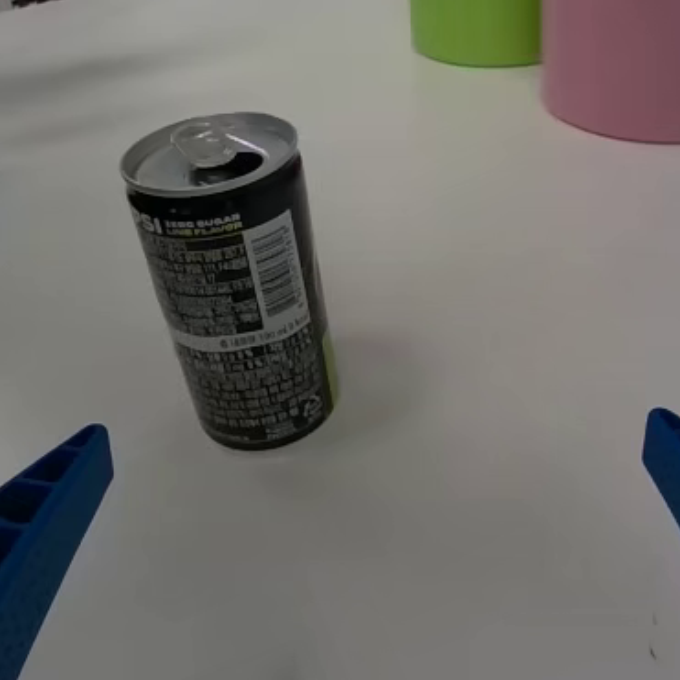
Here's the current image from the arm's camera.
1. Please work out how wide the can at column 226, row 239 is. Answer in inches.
1.9 inches
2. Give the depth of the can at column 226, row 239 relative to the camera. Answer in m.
0.199 meters
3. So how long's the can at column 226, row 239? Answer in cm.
11.2 centimeters
